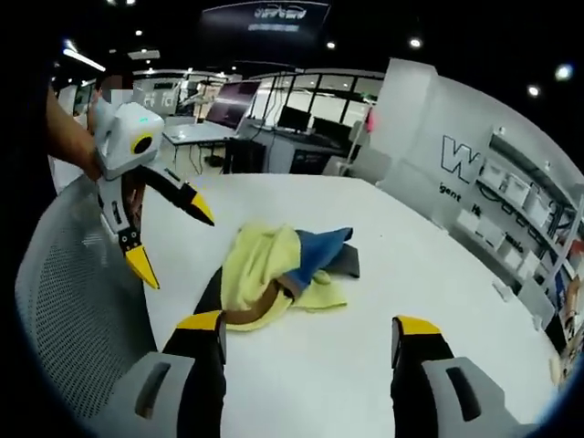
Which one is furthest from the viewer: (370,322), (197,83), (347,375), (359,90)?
(197,83)

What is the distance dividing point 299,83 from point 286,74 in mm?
687

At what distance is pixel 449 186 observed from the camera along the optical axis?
1.996 m

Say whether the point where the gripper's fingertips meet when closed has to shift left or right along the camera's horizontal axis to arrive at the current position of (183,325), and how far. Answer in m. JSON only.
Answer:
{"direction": "left", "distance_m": 0.074}

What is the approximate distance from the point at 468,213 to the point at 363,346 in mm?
2082

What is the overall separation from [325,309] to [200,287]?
193 mm

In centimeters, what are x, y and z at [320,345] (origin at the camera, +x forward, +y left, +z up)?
(22.6, -2.5, -15.8)

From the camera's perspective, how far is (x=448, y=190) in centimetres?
201.3

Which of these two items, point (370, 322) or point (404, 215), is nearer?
point (370, 322)

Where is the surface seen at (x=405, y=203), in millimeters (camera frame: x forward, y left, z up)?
(1444, -859, 204)

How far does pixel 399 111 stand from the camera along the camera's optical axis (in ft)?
6.778

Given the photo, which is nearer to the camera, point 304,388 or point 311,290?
point 304,388

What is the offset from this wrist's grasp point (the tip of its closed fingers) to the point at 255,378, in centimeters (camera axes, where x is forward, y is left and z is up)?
(3.8, 6.4, -11.4)

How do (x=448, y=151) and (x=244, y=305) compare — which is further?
(x=448, y=151)

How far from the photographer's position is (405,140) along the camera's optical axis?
2131 millimetres

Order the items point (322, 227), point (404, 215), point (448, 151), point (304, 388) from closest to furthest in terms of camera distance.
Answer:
point (304, 388) → point (322, 227) → point (404, 215) → point (448, 151)

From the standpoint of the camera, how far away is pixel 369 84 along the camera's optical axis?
2.859 meters

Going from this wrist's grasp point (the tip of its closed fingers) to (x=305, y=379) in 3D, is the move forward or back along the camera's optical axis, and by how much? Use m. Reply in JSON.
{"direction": "forward", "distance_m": 0.051}

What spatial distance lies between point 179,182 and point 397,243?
58.5cm

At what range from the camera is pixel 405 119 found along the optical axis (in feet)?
6.699

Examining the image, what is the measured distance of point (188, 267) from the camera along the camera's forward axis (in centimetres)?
26.9

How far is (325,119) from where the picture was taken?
373.2cm

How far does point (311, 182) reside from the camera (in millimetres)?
818

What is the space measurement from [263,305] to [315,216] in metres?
0.343

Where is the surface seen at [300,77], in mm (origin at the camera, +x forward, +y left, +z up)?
(4022, 52, 4064)

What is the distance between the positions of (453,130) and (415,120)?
0.588m

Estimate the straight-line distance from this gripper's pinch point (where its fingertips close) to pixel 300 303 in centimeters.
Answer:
15.1
